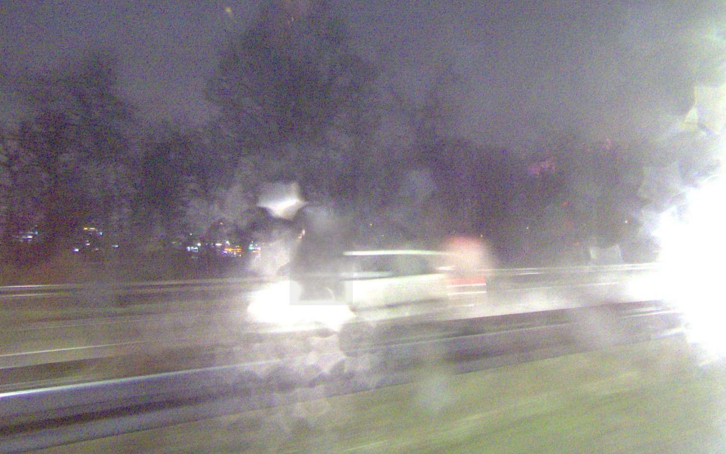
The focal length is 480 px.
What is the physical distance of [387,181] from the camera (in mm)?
27237

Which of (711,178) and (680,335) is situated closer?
(680,335)

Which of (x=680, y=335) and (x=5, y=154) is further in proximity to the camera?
(x=5, y=154)

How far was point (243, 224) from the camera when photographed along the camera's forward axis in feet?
106

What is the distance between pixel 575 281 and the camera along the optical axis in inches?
839

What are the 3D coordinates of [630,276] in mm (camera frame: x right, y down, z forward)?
(13567, 2379, 23993)

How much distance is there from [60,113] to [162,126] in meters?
4.71

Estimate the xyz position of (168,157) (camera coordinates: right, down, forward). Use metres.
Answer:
(-11.67, -4.03, 28.73)

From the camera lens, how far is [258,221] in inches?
1101

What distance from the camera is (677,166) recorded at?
36.8m

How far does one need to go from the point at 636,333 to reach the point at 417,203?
20.0 m

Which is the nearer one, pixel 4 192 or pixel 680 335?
pixel 680 335

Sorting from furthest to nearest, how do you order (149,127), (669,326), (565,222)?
(149,127), (565,222), (669,326)

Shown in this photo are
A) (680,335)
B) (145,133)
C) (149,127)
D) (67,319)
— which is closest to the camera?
(680,335)

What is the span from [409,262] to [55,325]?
7877 millimetres

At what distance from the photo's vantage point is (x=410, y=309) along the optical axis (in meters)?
8.55

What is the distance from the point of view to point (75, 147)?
2391cm

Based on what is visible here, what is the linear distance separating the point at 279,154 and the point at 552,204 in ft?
57.0

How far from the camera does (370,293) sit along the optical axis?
8.09 m

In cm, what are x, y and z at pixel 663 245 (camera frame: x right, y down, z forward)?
(2459, 149, 3888)

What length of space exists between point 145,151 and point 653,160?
126ft

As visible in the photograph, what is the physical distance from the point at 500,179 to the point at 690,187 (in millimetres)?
17492

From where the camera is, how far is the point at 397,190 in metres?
26.0
